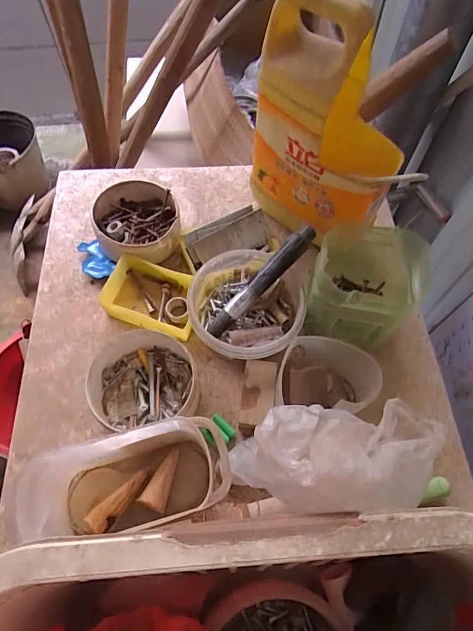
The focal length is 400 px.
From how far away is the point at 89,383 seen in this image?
0.356m

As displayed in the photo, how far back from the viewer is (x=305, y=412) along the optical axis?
296 mm

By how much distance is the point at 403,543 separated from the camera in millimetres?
196

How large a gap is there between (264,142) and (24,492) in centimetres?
36.4

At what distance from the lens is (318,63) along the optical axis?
0.309 meters

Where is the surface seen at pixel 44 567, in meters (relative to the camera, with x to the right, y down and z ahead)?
(-0.091, 0.119, 0.188)

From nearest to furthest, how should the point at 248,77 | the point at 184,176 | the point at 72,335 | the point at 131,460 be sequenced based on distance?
the point at 131,460, the point at 72,335, the point at 184,176, the point at 248,77

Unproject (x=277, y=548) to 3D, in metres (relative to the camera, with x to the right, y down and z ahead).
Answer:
(0.020, 0.114, 0.194)

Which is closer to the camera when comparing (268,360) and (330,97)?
(330,97)

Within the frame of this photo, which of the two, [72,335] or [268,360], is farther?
[72,335]

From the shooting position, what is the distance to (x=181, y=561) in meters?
0.192

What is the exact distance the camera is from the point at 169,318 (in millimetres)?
409

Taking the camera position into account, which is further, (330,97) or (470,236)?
(470,236)

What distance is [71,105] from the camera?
5.695 feet

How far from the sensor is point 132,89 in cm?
108.2

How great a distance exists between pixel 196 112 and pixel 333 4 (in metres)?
0.697

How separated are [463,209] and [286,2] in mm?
458

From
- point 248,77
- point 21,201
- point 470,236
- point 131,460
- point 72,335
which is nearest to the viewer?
point 131,460

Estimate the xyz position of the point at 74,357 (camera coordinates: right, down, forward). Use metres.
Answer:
(-0.164, 0.043, 0.404)

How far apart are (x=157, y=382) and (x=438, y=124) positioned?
0.583 meters

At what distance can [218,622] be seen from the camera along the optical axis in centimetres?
25.0

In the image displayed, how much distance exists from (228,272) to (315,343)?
125mm

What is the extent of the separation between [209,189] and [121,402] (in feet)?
0.926
